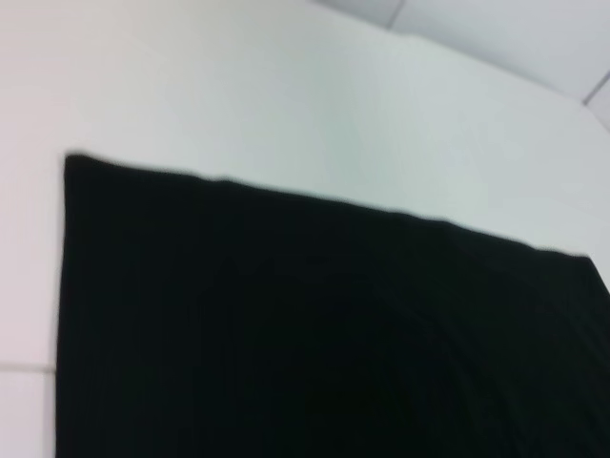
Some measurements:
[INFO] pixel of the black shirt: 315,333
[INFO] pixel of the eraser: Eraser not visible
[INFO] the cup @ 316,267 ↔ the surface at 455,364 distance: No cup in view
